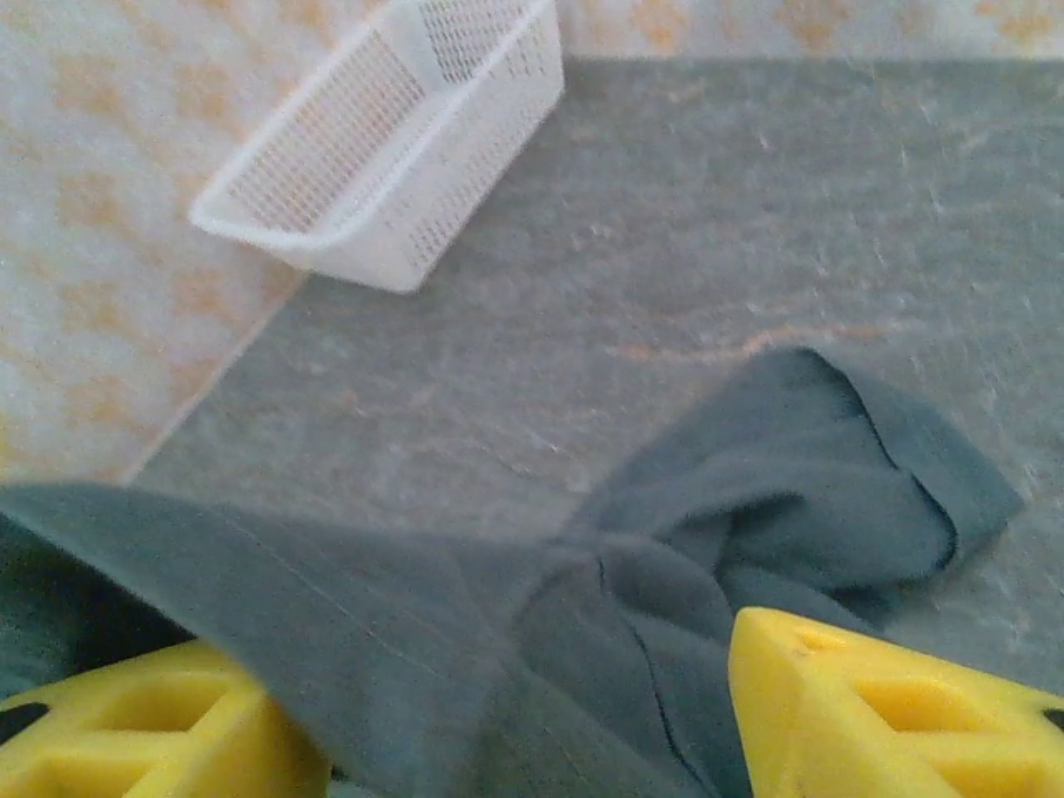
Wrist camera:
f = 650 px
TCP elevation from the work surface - 0.25 meters.
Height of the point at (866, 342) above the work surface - 0.00 meters.
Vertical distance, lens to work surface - 0.34 meters.
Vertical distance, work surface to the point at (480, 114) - 0.08 meters.
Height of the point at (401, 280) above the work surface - 0.02 meters.
